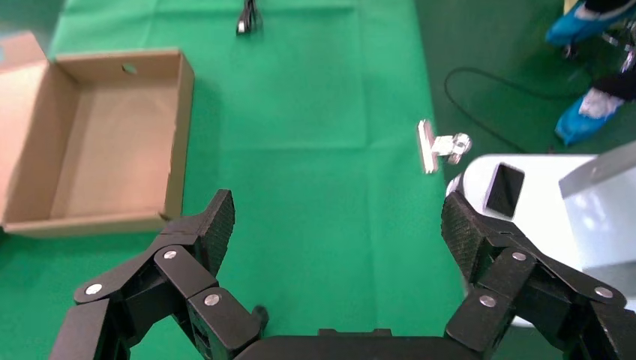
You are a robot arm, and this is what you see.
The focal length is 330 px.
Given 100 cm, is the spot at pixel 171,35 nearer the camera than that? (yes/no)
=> Yes.
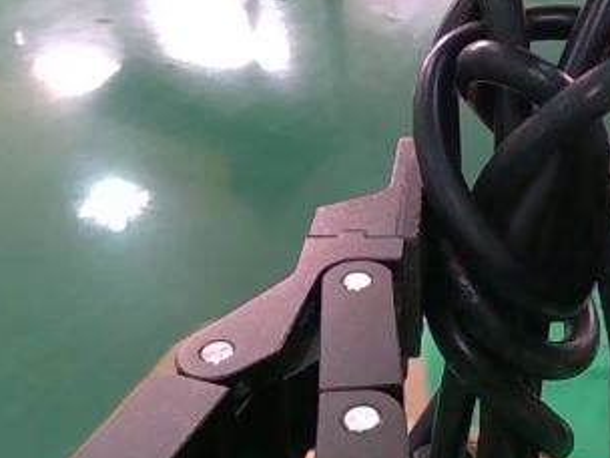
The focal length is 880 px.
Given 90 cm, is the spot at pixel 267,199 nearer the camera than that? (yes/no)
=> No.
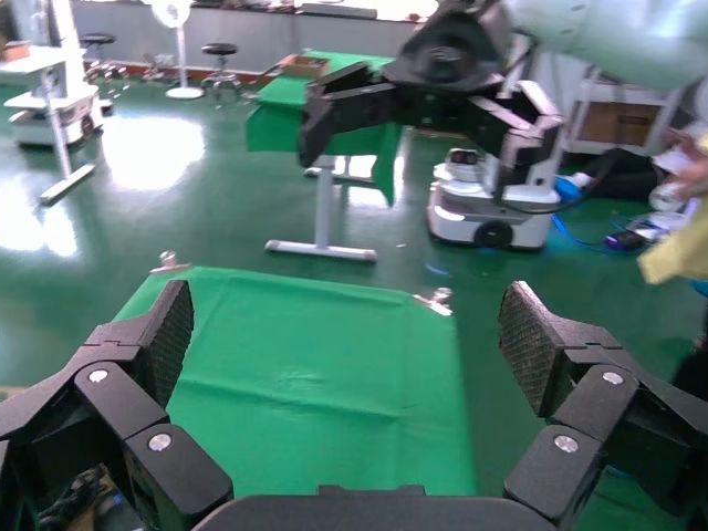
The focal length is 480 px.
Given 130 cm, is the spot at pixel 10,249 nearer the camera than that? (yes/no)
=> No.
